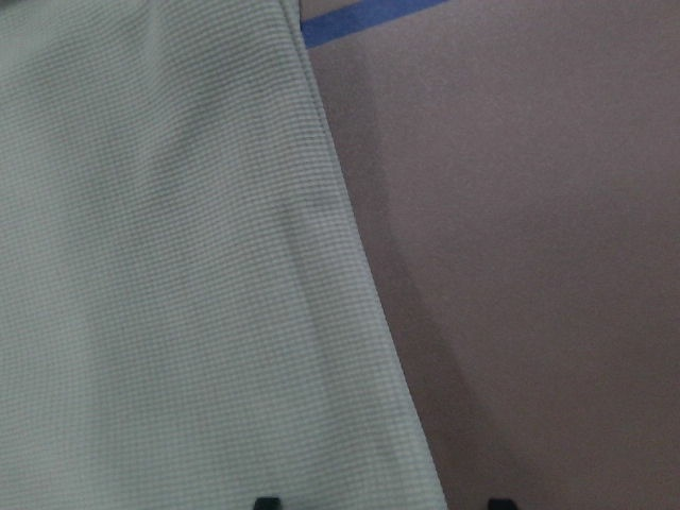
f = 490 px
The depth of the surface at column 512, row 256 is 15.8 cm.
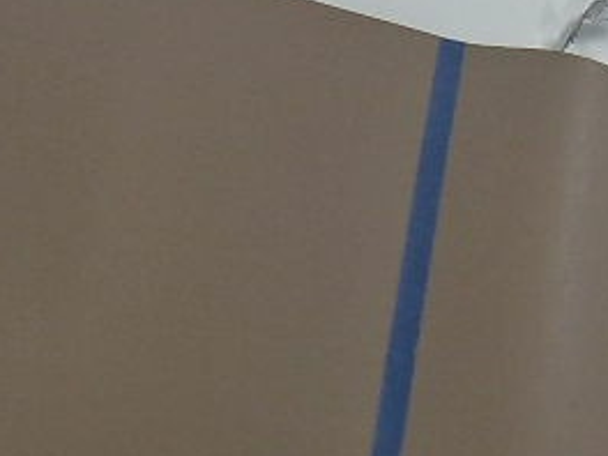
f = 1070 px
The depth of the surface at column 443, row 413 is 36.6 cm.
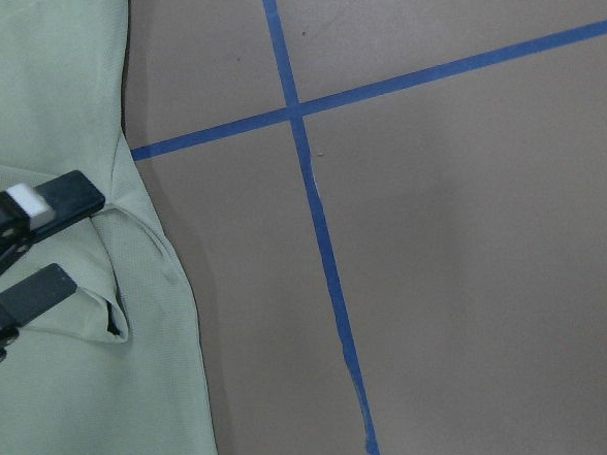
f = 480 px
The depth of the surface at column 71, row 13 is 38.9 cm.
